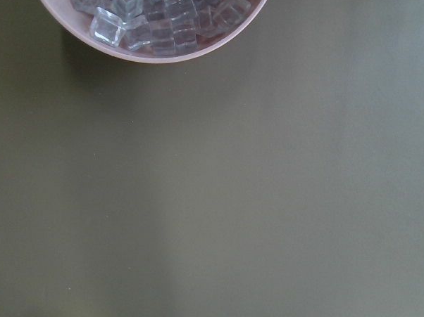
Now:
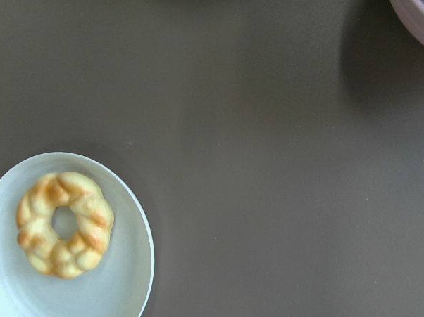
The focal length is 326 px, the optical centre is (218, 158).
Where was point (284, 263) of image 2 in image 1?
[35, 212]
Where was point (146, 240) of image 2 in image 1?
out of view
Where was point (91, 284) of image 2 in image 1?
out of view
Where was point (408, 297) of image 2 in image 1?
[131, 224]
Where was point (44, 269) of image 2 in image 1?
out of view
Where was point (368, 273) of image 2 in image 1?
[101, 210]
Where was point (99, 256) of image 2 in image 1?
out of view
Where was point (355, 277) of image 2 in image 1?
[91, 215]
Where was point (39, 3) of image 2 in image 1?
out of view
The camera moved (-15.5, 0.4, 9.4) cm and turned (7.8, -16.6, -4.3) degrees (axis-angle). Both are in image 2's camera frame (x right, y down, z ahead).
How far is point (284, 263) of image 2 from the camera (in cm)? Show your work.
In image 1: (35, 212)
Lens distortion: small
Without the rotation = (35, 212) rotated by (-7.8, 16.6, 4.3) degrees = (137, 241)
Shift in x = 137 − 284 = -147 px
Pixels from centre = 137 − 218 = -81 px
Depth = (focal length × move right − pixels from centre × move ahead) ÷ shift = (326 × (-15.5) − (-81) × 9.4) ÷ (-147) = (-5053 − (-761.4)) ÷ (-147) = -4291.6 ÷ (-147) = 29.2 cm
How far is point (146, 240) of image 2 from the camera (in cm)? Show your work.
In image 1: out of view, so can't triangulate
Estimated depth ≈ 30.3 cm
